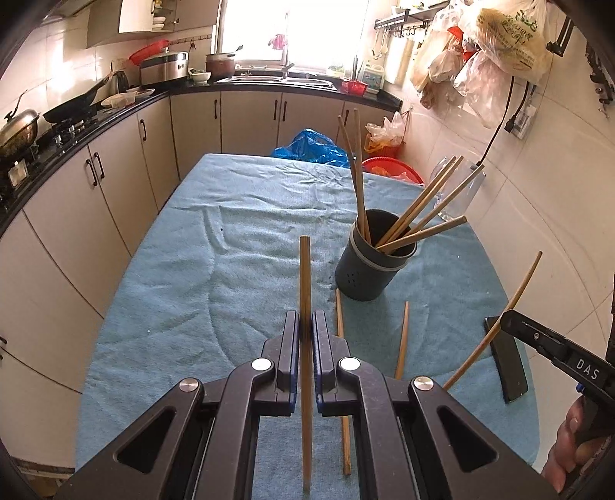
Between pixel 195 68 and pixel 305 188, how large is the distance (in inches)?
68.81

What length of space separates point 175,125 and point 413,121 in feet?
4.74

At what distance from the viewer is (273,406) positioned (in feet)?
0.22

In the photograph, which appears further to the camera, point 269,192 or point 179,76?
point 179,76

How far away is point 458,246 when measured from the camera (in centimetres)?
44.2

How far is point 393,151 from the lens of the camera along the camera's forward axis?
45.39 inches

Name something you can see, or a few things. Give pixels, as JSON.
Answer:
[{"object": "bright window", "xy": [291, 26]}, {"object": "black countertop", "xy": [117, 115]}]

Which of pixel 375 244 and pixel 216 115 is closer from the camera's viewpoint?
pixel 375 244

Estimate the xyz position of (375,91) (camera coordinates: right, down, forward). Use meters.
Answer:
(0.516, -1.221, 1.381)

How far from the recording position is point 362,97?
3.724ft

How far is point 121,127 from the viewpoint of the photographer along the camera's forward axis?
71.9cm

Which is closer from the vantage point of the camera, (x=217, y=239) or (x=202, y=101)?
(x=217, y=239)

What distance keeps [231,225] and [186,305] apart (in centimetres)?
15.8

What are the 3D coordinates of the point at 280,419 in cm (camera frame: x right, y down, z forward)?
(-2.6, 16.8, 20.0)

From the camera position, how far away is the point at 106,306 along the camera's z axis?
0.81 m

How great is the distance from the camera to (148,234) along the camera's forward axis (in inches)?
12.95

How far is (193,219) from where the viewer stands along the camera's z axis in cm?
36.8

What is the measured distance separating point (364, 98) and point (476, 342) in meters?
1.36
